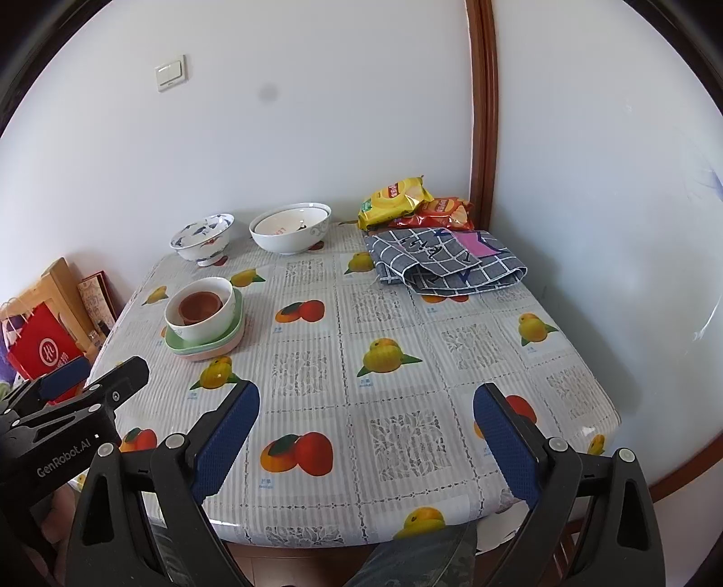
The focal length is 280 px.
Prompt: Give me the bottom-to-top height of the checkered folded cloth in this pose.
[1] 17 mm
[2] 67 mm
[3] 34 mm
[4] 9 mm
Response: 2

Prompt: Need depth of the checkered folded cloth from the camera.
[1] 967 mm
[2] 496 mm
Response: 2

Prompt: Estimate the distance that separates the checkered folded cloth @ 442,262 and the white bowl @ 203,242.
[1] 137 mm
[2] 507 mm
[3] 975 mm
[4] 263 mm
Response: 2

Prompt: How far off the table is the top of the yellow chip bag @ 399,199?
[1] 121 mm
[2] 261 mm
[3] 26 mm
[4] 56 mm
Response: 1

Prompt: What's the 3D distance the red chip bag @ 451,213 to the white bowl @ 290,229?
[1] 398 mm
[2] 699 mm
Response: 1

